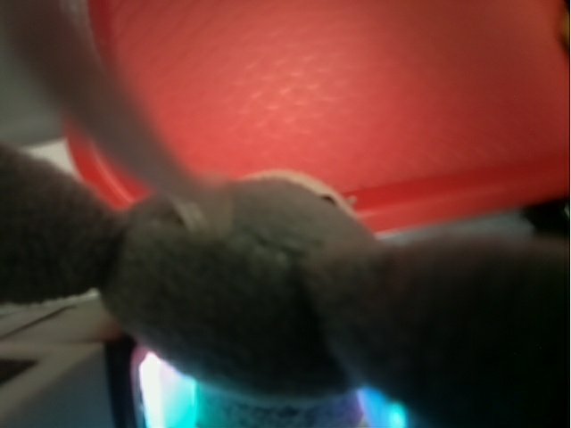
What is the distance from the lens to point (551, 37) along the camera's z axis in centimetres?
13.3

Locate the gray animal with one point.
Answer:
(241, 284)
